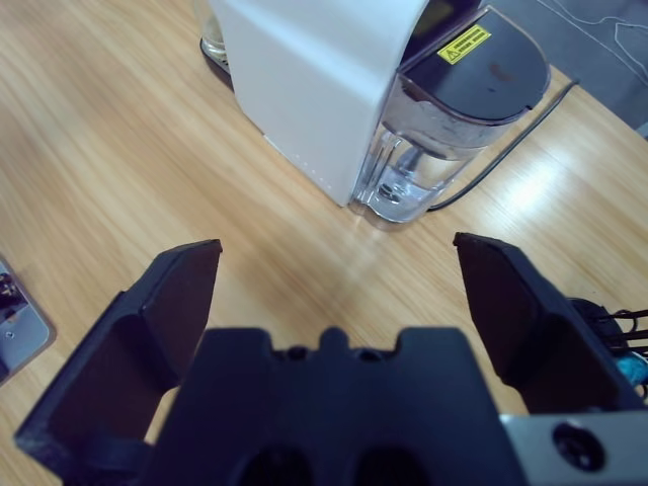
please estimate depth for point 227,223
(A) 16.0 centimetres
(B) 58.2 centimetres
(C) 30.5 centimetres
C

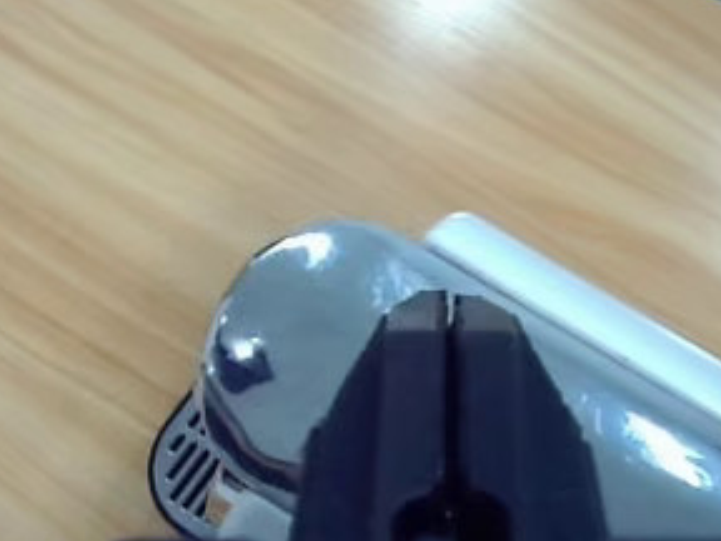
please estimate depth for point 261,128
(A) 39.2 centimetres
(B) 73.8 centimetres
A

